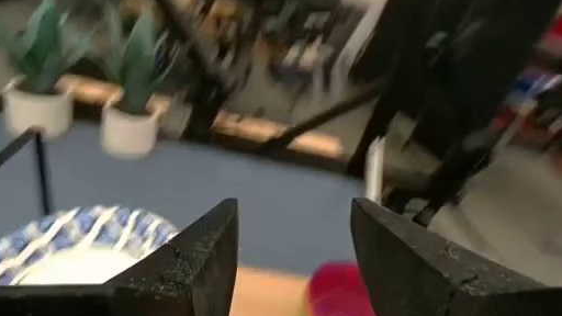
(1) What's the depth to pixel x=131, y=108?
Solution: 64.9 cm, roughly.
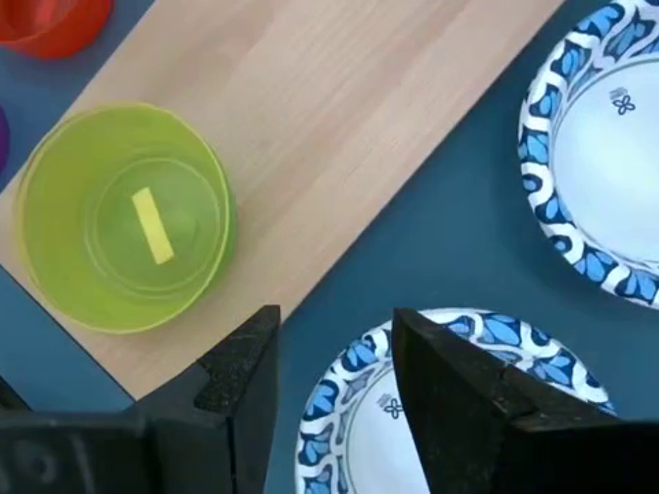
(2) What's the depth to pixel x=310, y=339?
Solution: 29.4 cm, roughly.
